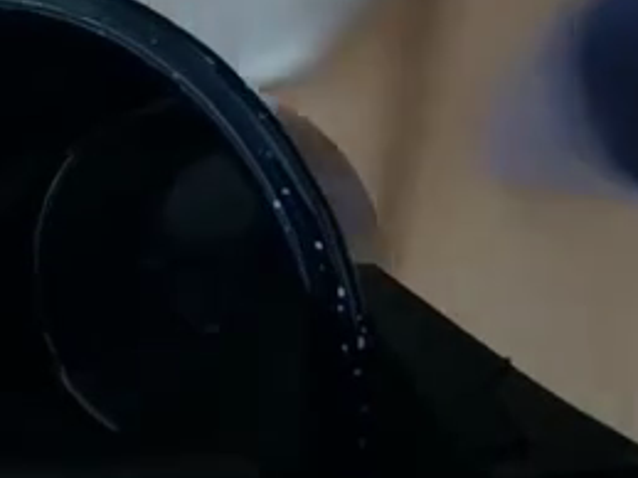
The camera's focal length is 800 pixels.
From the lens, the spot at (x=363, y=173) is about 39.9 cm away.
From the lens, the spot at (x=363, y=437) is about 9.1 cm away.
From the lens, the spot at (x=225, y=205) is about 16.2 cm away.
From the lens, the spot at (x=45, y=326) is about 16.6 cm away.
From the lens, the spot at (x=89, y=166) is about 16.4 cm away.
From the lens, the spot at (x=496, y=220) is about 36.1 cm away.
